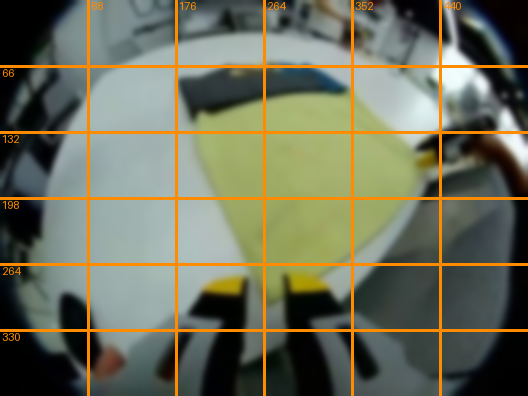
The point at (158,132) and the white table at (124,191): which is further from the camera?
Looks like the point at (158,132).

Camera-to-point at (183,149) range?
Looks like 187 mm.

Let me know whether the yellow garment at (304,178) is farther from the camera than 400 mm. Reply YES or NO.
NO

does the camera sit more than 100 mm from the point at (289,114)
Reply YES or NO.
YES

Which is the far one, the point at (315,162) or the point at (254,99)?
Probably the point at (254,99).

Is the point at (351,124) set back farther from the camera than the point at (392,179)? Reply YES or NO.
YES

